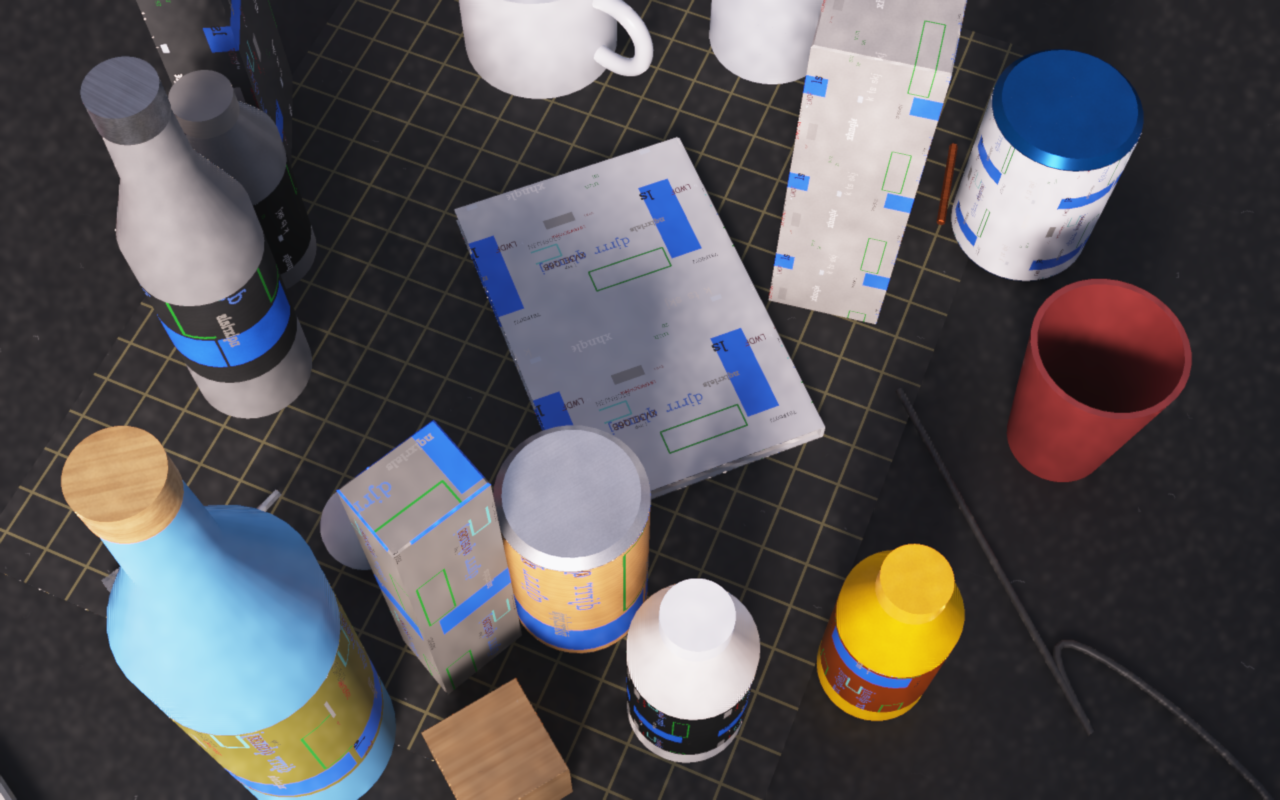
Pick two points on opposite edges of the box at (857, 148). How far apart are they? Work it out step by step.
Real size ≈ 5.8 cm
Edge pixels: (796, 136), (924, 162)
Size in the image = √((924 - 796)² + (162 - 136)²) = 131 px
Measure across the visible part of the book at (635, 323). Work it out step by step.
Real size ≈ 13.4 cm
Edge pixels: (518, 372), (749, 277)
Size in the image = √((749 - 518)² + (372 - 277)²) = 250 px
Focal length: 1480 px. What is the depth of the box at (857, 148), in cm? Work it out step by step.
Distance from the camera = focal length × real size / size in the image = 1480 × 5.8 / 131 = 65.5 cm
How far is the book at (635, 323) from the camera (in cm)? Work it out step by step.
Distance from the camera = focal length × real size / size in the image = 1480 × 13.4 / 250 = 79.3 cm
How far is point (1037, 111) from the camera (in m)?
0.719
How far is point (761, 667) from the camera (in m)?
0.707
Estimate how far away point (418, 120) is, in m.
0.850
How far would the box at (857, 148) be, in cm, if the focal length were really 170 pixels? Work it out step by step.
Distance from the camera = focal length × real size / size in the image = 170 × 5.8 / 131 = 7.5 cm
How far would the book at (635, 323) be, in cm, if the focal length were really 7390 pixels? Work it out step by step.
Distance from the camera = focal length × real size / size in the image = 7390 × 13.4 / 250 = 396.1 cm
